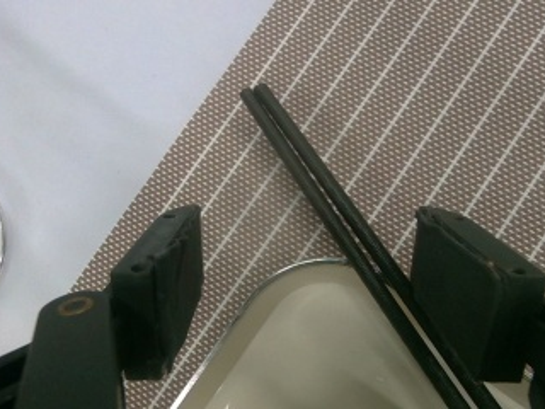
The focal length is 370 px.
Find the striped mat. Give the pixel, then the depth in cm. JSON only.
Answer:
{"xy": [465, 109], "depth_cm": 13.1}

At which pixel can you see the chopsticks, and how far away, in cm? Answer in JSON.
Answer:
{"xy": [339, 212], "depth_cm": 13.1}

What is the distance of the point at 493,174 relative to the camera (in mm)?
128

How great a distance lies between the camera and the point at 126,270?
0.222ft

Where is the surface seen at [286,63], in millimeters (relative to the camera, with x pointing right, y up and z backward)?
(5, 53, -139)

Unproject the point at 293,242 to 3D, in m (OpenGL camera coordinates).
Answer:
(0.008, -0.014, -0.132)

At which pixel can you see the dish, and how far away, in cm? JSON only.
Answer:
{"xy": [314, 339], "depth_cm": 12.7}

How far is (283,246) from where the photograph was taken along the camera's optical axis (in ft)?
0.434

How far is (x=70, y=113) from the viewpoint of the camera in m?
0.147

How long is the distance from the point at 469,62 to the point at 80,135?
14.9 cm

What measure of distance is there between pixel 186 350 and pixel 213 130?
0.081m

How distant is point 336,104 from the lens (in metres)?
0.136

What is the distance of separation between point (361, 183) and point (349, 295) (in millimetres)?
40

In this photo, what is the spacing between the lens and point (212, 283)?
0.134 m

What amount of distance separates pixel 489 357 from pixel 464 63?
0.106 metres

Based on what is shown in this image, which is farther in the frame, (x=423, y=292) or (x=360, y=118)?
(x=360, y=118)

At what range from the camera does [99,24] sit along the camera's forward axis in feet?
0.491

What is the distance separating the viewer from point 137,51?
0.147 metres

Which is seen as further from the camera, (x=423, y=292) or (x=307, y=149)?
(x=307, y=149)

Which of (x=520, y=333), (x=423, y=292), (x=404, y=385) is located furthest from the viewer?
(x=404, y=385)
